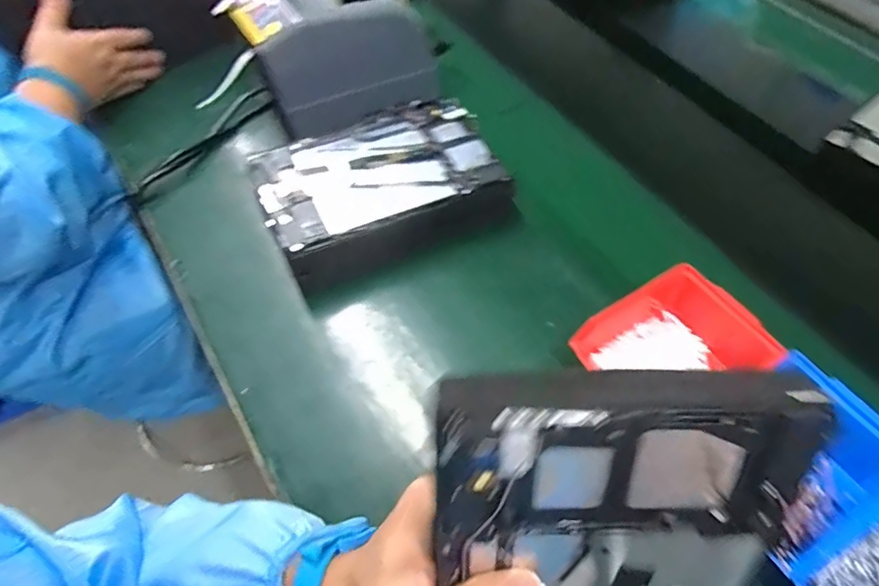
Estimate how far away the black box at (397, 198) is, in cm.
58.0
